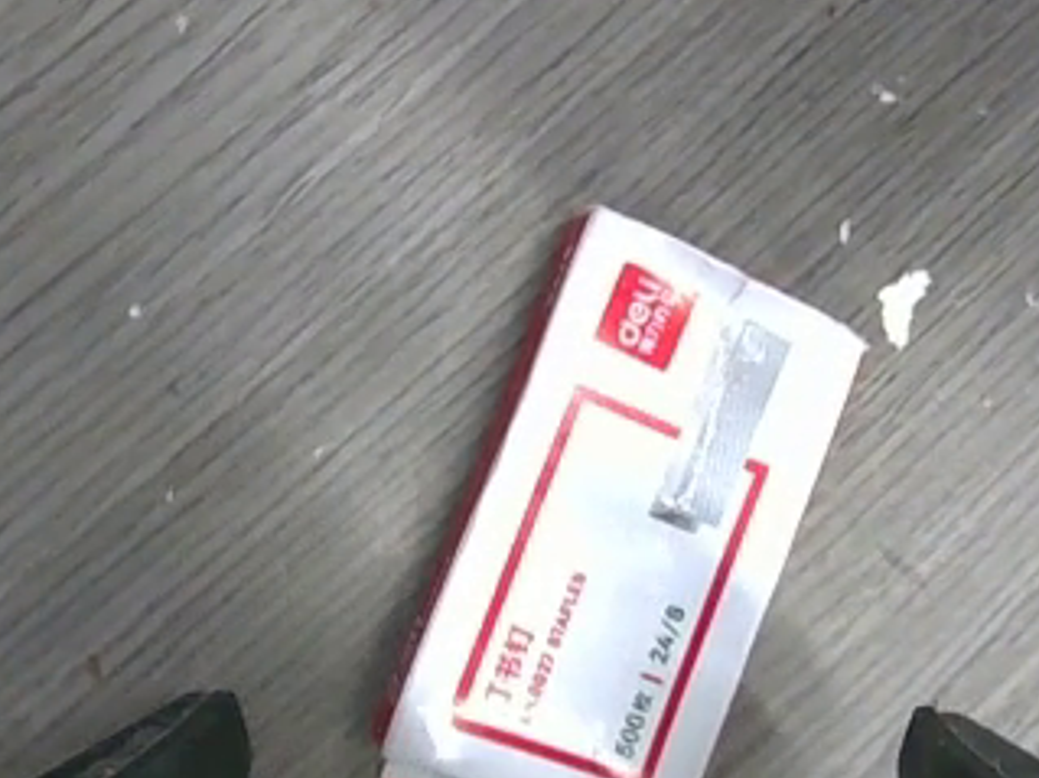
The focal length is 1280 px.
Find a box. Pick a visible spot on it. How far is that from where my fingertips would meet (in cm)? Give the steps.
Where the fingertips would meet: pixel (567, 726), depth ≈ 14.9 cm
Box: pixel (581, 610), depth ≈ 15.1 cm
Forward = object depth − fingertip depth = 15.1 − 14.9 = 0.2 cm
Right of the fingertips ≈ 0.2 cm
Down from the fingertips ≈ -1.3 cm
Straight-line distance = √(forward² + right² + down²) = √(0.2² + 0.2² + (-1.3)²) = 1.3 cm
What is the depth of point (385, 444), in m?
0.15
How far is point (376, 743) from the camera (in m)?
0.16
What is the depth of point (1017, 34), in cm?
17.2
